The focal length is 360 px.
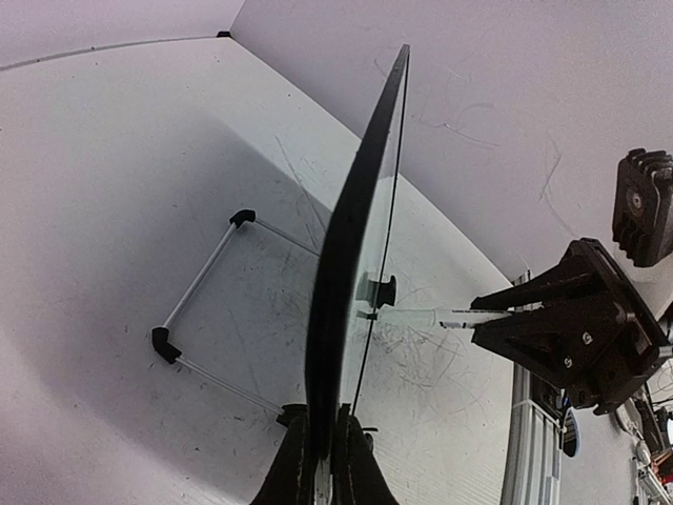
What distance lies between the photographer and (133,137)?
310 millimetres

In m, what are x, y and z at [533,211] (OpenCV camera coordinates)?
(0.357, -0.059, 0.549)

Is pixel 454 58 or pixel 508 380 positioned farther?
pixel 454 58

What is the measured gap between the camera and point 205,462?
0.603ft

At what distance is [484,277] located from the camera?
541 mm

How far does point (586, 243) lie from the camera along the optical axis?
18.8 cm

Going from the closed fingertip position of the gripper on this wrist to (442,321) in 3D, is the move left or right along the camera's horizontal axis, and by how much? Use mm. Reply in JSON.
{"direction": "right", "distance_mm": 58}

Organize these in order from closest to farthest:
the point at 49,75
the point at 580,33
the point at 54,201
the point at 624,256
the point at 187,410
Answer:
the point at 624,256, the point at 187,410, the point at 54,201, the point at 49,75, the point at 580,33

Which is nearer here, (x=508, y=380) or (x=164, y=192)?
(x=164, y=192)

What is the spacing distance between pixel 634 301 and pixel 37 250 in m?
0.375

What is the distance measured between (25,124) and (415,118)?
1.806ft

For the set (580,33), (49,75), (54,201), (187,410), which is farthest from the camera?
(580,33)

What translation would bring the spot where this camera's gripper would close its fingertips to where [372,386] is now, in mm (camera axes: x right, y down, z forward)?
(39, 70, 199)

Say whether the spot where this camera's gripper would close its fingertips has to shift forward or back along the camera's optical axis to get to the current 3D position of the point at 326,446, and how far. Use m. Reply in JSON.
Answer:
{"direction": "back", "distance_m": 0.023}

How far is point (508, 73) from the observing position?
466 millimetres

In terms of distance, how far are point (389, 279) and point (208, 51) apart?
0.457 m

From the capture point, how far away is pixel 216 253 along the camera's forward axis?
28.9 cm

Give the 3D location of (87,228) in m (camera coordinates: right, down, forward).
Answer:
(-0.182, -0.013, 0.230)

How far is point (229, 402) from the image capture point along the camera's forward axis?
218mm

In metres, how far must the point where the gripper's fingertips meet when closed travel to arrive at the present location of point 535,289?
0.141

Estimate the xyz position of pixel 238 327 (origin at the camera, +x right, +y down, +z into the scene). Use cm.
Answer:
(-6.7, 6.1, 25.8)

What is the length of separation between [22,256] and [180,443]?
0.543ft

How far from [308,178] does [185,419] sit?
0.310 meters

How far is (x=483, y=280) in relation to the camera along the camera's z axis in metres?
0.532

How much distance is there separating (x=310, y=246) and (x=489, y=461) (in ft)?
0.980

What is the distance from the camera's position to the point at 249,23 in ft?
1.947

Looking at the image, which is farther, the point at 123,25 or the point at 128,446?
the point at 123,25
